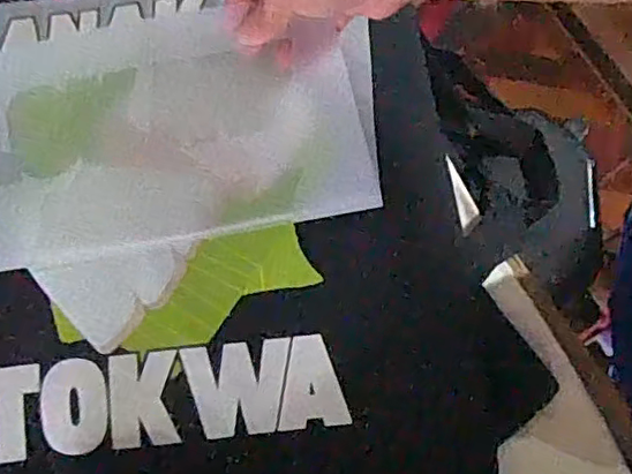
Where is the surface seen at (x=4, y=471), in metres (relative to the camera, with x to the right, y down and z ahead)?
(-0.191, 0.143, 0.422)

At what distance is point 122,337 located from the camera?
0.440m

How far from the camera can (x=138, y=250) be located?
1.476ft

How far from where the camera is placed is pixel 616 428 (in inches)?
16.79

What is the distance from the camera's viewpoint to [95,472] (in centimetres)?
42.4

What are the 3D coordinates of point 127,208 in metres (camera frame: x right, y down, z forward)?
(-0.126, -0.019, 0.455)

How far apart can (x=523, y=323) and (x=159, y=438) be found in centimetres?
24.2

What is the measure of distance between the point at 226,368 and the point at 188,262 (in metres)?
0.073

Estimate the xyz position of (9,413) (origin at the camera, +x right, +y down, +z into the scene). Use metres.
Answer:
(-0.191, 0.110, 0.430)

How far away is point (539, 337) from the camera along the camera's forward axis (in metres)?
0.435

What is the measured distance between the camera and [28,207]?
452 mm

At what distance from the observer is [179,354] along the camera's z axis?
44.1cm

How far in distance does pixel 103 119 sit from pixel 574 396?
0.358 m

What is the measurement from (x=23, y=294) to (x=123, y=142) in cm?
11.9

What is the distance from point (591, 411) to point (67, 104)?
396 mm

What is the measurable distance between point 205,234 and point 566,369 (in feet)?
0.817

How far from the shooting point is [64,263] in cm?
44.9

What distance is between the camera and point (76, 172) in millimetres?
456
